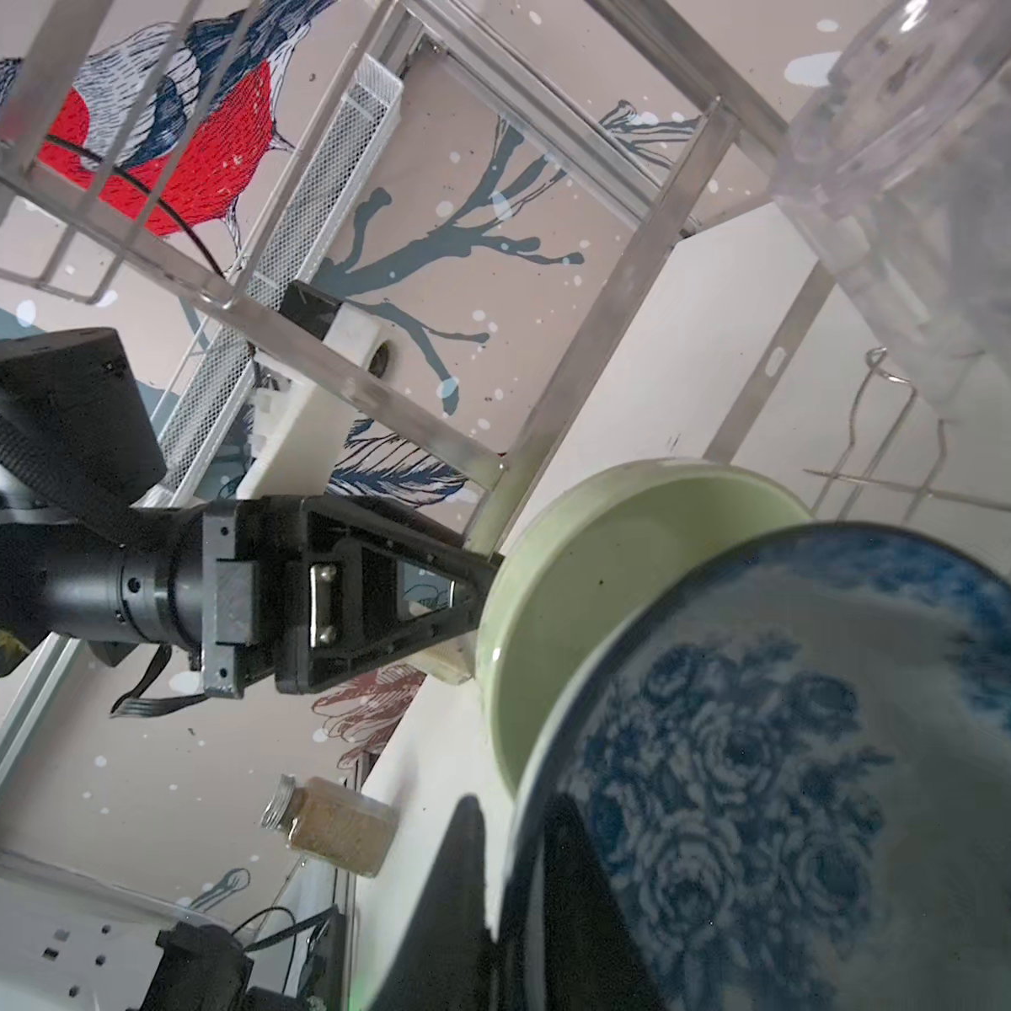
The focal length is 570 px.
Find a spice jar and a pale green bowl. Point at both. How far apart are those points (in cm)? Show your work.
Spice jar: pixel (334, 823), depth: about 51.3 cm
Pale green bowl: pixel (682, 493), depth: about 15.7 cm
Difference across the image: about 34.6 cm
Depth difference = 51.3 - 15.7 = 35.6 cm
Total distance = sqrt(difference across the image^2 + depth difference^2) = sqrt(34.6^2 + 35.6^2) = 49.6 cm
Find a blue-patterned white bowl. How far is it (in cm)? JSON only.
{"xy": [816, 844], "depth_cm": 12.8}
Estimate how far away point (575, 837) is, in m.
0.082
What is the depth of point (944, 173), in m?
0.118
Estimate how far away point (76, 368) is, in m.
0.212
